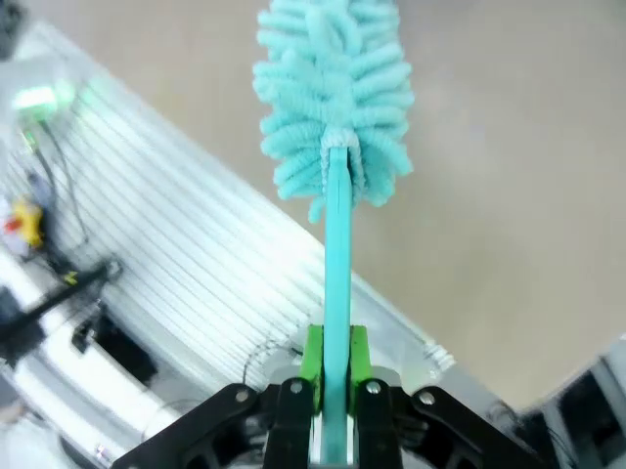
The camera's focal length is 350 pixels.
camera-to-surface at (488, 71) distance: 10.5 inches
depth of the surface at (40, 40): 18.6 inches
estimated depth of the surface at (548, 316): 13.2 inches
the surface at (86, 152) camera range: 21.4 inches
